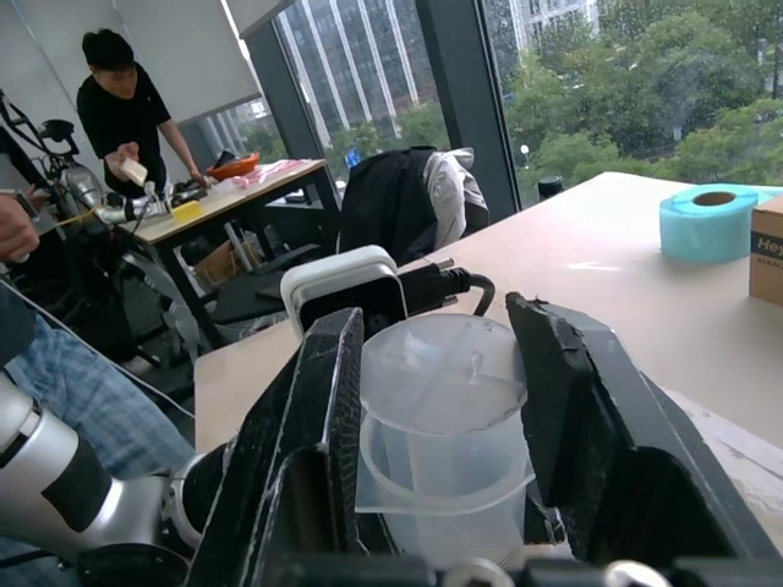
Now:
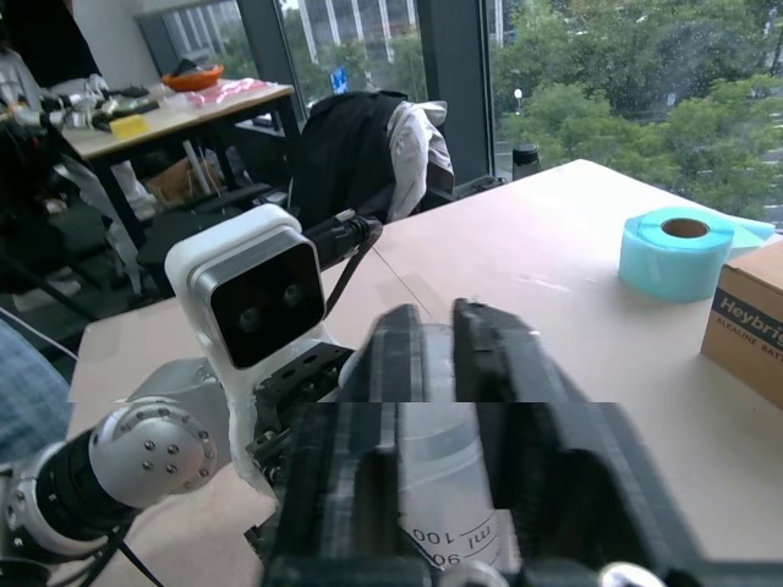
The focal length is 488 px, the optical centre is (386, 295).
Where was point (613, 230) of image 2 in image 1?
[648, 219]
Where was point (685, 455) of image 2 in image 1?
[751, 368]
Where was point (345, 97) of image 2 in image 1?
[381, 156]
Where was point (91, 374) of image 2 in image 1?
[209, 395]
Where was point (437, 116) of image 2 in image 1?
[466, 161]
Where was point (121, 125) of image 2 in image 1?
[180, 211]
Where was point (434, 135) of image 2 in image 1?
[467, 176]
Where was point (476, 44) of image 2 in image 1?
[490, 99]
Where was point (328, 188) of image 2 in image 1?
[375, 237]
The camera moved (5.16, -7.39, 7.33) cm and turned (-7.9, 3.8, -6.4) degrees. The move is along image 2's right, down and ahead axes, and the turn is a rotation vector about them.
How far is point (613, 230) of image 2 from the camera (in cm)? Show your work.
Match in image 1: (648, 219)
Lens distortion: small
Without the rotation = (648, 219) rotated by (7.9, -3.8, 6.4) degrees = (624, 180)
Shift in y = 180 - 230 = -50 px
Pixels from centre = 180 - 295 = -115 px
Depth = (focal length * move down - pixels from centre * move ahead) / shift = (488 * (-7.39) - (-115) * 7.33) / (-50) = (-3606.32 - (-842.95)) / (-50) = -2763.37 / (-50) = 55.3 cm
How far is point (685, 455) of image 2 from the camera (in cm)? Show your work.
Match in image 1: (751, 368)
Lens distortion: small
Without the rotation = (751, 368) rotated by (7.9, -3.8, 6.4) degrees = (692, 335)
Shift in y = 335 - 455 = -120 px
Pixels from centre = 335 - 295 = 40 px
Depth = (focal length * move down - pixels from centre * move ahead) / shift = (488 * (-7.39) - 40 * 7.33) / (-120) = (-3606.32 - 293.2) / (-120) = -3899.52 / (-120) = 32.5 cm
